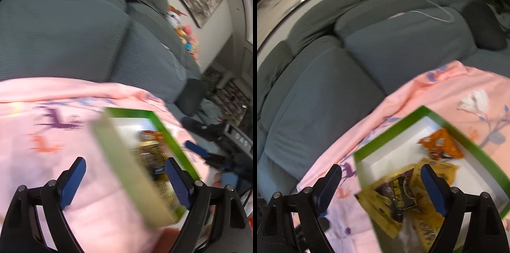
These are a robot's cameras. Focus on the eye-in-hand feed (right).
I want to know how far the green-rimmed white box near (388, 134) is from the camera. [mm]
It's about 267 mm away.
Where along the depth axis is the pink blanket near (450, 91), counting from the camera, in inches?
Close to 12.8 in.
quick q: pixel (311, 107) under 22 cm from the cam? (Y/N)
N
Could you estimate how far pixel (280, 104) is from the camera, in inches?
Approximately 14.5 in.
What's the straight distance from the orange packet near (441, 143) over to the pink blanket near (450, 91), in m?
Straight line: 0.221 m.
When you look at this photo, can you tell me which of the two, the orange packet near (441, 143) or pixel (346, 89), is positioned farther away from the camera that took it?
My answer is pixel (346, 89).
